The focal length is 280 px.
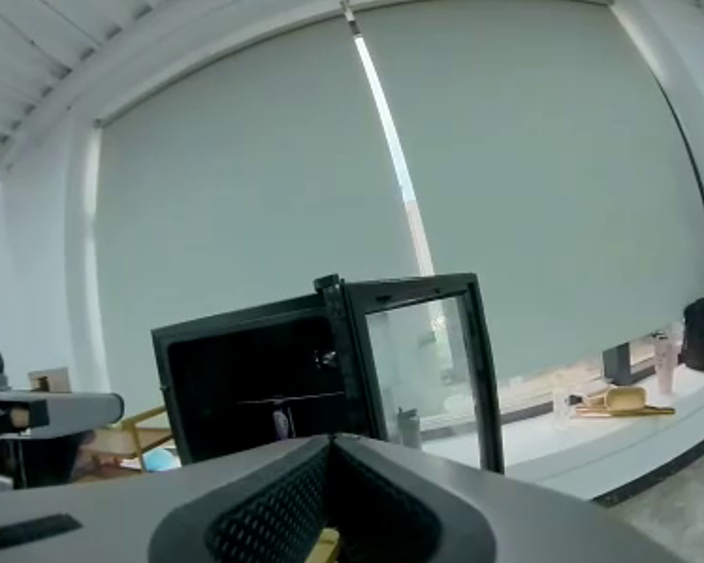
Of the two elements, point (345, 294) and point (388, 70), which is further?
point (388, 70)

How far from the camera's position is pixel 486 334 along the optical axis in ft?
1.901

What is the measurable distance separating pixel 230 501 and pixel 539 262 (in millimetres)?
1262

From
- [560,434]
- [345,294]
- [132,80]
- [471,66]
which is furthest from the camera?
[132,80]

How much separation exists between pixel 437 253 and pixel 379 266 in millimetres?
234

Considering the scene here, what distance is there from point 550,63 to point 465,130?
693mm

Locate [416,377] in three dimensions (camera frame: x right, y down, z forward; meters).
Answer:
(0.107, 0.156, 0.446)

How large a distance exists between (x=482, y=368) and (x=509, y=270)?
0.634m

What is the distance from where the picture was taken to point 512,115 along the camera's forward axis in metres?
1.091

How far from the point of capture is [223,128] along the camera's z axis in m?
1.249

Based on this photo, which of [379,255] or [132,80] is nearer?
[379,255]

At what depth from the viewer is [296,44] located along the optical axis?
124.6cm

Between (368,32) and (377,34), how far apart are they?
2.03 inches

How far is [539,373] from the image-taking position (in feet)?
3.365

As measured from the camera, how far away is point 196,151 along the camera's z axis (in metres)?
1.257

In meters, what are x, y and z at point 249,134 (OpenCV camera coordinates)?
(-0.481, -0.706, 1.226)

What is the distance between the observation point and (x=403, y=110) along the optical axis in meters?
1.148

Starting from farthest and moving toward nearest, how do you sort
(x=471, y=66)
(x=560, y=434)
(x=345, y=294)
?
(x=471, y=66)
(x=560, y=434)
(x=345, y=294)

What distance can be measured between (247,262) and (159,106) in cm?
119.1

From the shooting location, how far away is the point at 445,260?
1082 mm

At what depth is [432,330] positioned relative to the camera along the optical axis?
19.77 inches

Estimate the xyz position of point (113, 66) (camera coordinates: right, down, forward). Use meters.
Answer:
(-1.393, -1.308, 1.142)

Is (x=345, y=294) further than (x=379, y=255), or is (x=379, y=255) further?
(x=379, y=255)
